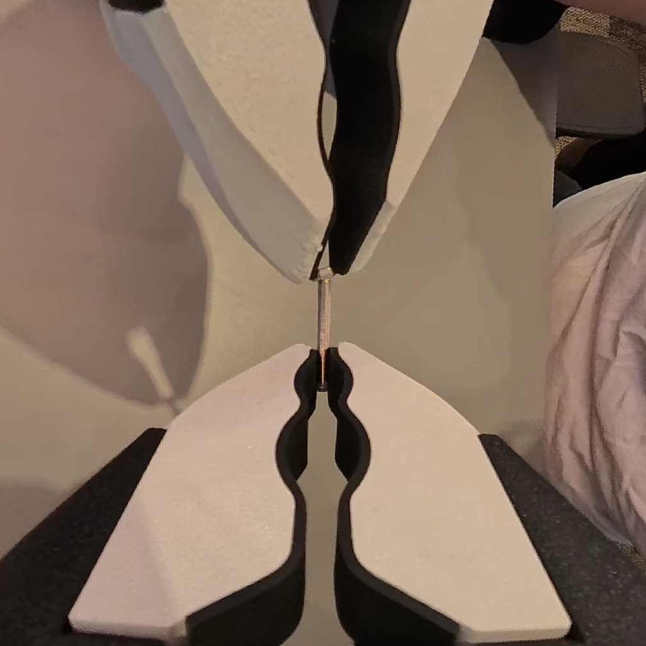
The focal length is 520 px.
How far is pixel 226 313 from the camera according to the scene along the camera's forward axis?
0.865ft

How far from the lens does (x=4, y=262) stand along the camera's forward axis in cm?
23.2

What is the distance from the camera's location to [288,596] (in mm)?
67

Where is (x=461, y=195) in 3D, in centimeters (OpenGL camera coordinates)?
(8.4, 7.3, -32.5)

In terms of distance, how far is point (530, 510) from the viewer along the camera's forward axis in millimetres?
77

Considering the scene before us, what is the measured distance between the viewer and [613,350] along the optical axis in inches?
14.39

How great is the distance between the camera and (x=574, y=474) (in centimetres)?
40.0

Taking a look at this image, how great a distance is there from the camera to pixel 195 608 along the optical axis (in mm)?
61

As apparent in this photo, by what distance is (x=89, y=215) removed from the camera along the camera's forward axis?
0.813 feet

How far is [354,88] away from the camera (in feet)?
0.328
